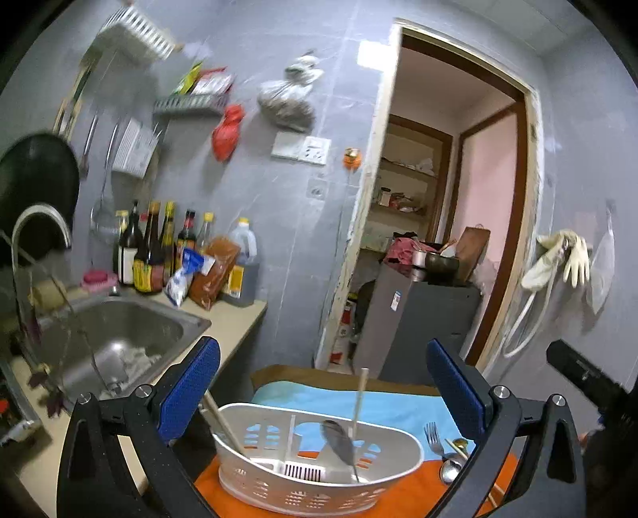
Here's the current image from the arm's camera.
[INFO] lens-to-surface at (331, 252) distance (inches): 30.1
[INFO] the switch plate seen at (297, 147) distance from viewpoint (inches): 27.2
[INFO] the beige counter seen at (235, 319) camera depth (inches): 24.4
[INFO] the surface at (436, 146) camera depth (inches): 74.4
